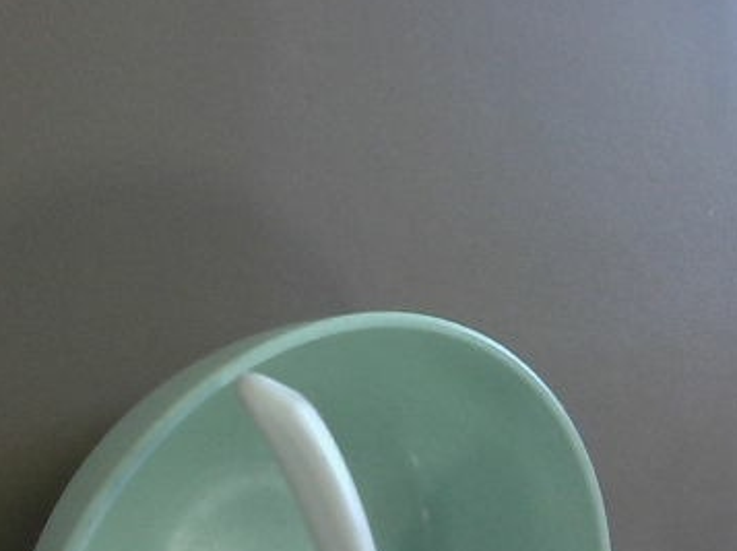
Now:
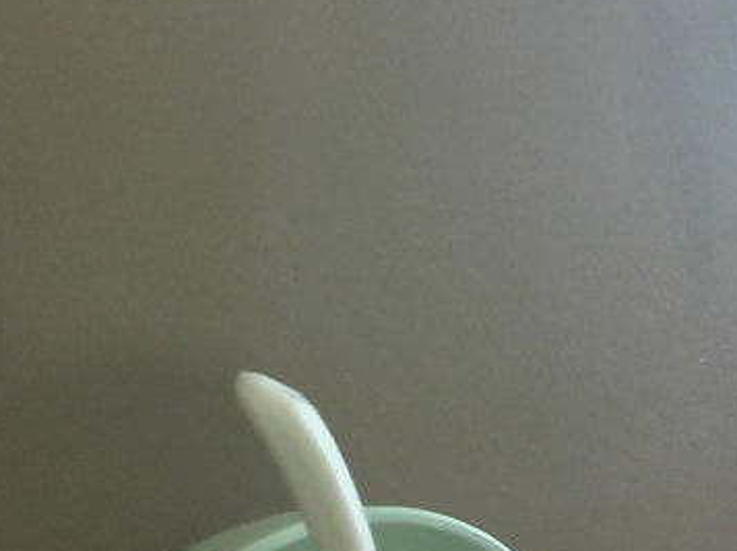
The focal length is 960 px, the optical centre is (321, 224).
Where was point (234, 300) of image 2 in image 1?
[247, 126]
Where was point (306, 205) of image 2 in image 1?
[320, 33]
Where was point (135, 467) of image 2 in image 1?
[151, 286]
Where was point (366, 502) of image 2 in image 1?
[378, 333]
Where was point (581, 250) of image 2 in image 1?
[595, 96]
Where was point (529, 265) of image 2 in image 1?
[543, 107]
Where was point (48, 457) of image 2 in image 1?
[65, 271]
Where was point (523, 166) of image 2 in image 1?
[539, 6]
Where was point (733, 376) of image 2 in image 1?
out of view
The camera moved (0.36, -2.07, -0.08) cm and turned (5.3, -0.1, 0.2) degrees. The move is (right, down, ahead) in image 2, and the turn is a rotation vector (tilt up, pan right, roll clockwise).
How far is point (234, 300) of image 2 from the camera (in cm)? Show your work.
Same point in image 1: (247, 126)
Lens distortion: small
With the camera's turn undone = (247, 126) rotated by (-5.3, 0.1, -0.2) degrees = (249, 215)
Parallax in y = 215 − 300 = -85 px
Pixels from centre = 215 − 224 = -9 px
Depth = (focal length × move down − pixels from centre × move ahead) / parallax = (960 × (-2.07) − (-9) × (-0.08)) / (-85) = (-1987.2 − 0.72) / (-85) = -1987.92 / (-85) = 23.4 cm
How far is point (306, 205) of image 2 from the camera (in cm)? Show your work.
Same point in image 1: (320, 33)
Lens distortion: small
With the camera's turn undone = (320, 33) rotated by (-5.3, 0.1, -0.2) degrees = (321, 124)
Parallax in y = 124 − 205 = -81 px
Pixels from centre = 124 − 224 = -100 px
Depth = (focal length × move down − pixels from centre × move ahead) / parallax = (960 × (-2.07) − (-100) × (-0.08)) / (-81) = (-1987.2 − 8) / (-81) = -1995.2 / (-81) = 24.6 cm
